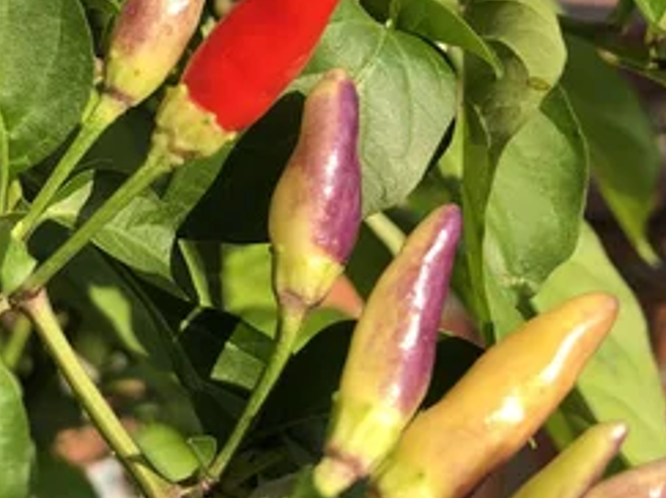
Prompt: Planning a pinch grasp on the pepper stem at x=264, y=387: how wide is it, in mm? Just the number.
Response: 2

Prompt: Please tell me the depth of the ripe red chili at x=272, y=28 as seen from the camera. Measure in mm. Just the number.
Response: 250

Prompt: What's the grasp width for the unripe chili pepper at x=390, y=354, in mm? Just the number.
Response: 9

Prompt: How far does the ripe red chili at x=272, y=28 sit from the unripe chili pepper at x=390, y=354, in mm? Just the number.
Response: 37

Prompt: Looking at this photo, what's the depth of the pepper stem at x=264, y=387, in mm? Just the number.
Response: 254

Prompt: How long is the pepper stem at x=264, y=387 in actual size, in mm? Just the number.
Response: 21

